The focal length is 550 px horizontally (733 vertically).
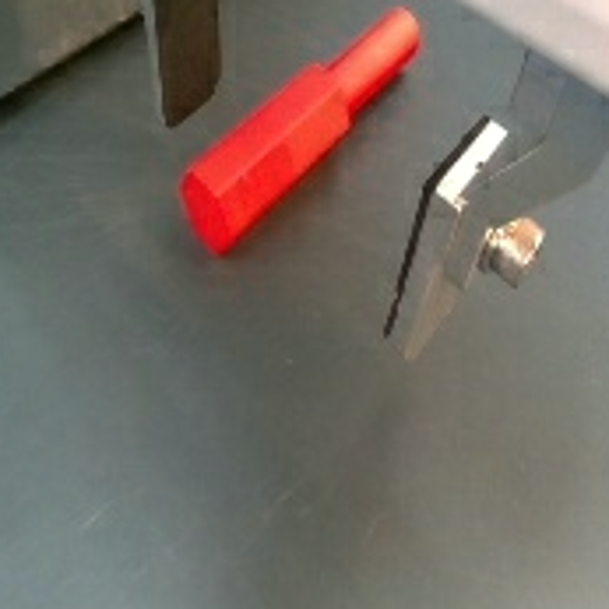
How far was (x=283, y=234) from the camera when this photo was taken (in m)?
0.17

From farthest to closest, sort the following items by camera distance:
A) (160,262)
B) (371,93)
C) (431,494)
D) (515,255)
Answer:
(371,93) → (160,262) → (431,494) → (515,255)

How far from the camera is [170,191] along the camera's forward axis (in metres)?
0.18

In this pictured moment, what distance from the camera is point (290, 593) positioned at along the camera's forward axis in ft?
0.41

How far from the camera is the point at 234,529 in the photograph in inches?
5.11

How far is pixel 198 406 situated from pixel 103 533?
3.3 cm

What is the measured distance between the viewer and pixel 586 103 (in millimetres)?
90

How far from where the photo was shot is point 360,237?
17.5 cm

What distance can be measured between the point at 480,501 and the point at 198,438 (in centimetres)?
7.1

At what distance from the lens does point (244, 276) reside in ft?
0.54

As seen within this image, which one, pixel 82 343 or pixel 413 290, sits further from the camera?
pixel 82 343

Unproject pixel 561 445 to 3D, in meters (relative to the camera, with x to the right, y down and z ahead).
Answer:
(0.066, 0.027, 0.148)

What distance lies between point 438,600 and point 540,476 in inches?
1.48

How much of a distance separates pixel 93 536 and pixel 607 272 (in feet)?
0.52

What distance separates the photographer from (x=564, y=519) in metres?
0.14

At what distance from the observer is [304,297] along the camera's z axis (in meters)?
0.16

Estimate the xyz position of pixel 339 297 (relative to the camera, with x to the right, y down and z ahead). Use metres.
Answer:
(0.010, -0.002, 0.164)

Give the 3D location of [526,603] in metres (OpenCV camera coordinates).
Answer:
(0.050, 0.051, 0.129)

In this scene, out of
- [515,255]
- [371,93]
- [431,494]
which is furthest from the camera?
[371,93]

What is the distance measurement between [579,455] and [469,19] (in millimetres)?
147

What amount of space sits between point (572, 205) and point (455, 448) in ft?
0.28

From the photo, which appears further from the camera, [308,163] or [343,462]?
[308,163]

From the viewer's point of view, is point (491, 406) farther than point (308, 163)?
No
